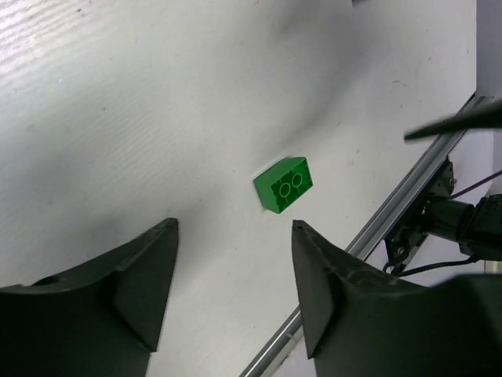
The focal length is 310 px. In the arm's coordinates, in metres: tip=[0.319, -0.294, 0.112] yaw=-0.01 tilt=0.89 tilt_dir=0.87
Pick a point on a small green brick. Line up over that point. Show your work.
Small green brick: at (286, 181)
Where the gripper would land: (157, 190)
Offset right in the picture ≈ 0.107 m
Offset up in the picture ≈ -0.003 m
Picture right, in the arm's axes = (cos(yaw), sin(yaw)) = (cos(-0.01), sin(-0.01)) = (1.000, -0.010)
Picture up, in the arm's axes = (-sin(yaw), cos(yaw)) = (0.010, 1.000)
Move = offset right × picture right + offset up × picture up = 0.107 × (1.000, -0.010) + (-0.003) × (0.010, 1.000) = (0.107, -0.004) m
Goal = tip + move = (0.319, -0.294) + (0.107, -0.004) = (0.426, -0.298) m
Distance to move = √(0.107² + (-0.004)²) = 0.107 m
Lined up already (within 0.02 m)? 0.107 ≥ 0.02, so no
